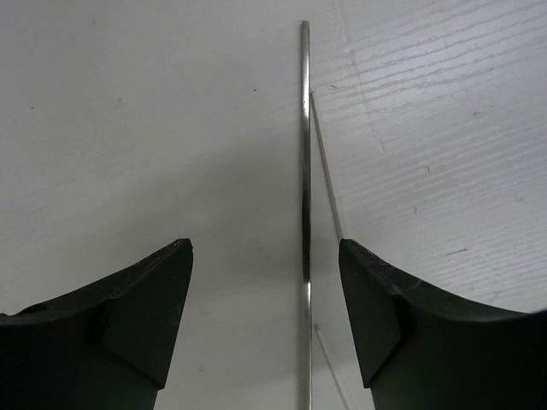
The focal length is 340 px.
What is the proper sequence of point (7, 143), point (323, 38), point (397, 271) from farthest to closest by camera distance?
1. point (7, 143)
2. point (323, 38)
3. point (397, 271)

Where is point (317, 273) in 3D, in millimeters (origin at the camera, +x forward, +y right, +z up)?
(173, 21, -33)

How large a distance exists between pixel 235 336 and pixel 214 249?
0.052m

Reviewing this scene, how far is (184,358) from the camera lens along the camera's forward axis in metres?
0.192

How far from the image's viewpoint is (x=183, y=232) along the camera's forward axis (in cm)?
17.6

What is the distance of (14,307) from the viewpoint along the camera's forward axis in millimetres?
198

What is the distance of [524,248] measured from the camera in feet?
0.519

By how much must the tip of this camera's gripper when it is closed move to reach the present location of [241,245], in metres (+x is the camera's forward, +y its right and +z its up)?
(0.024, -0.012, -0.002)

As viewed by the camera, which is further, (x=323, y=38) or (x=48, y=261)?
(x=48, y=261)

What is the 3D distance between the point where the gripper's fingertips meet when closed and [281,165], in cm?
4.1

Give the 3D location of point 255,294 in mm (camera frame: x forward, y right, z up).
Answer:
(179, -11, -45)

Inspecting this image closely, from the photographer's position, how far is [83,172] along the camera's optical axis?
0.574 feet

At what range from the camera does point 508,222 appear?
0.157m

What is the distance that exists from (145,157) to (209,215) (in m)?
0.044

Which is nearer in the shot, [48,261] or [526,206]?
[526,206]

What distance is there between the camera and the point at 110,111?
166mm

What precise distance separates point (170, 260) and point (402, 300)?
0.263 feet

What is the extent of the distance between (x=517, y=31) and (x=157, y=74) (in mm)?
160

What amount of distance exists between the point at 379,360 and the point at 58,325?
3.04 inches

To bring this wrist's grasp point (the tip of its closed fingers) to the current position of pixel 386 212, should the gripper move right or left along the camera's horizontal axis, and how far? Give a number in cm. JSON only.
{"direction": "right", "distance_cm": 6.0}

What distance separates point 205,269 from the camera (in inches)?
7.04

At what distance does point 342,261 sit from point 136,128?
0.119m

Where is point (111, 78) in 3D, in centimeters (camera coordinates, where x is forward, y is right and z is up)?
(16.3, -8.1, 6.5)

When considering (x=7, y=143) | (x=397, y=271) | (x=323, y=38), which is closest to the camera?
(x=397, y=271)

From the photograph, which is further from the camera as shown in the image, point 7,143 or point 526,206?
point 7,143

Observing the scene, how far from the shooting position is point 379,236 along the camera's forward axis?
165 mm

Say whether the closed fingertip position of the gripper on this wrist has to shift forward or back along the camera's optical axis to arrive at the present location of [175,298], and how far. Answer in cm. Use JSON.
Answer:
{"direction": "back", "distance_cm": 2.3}
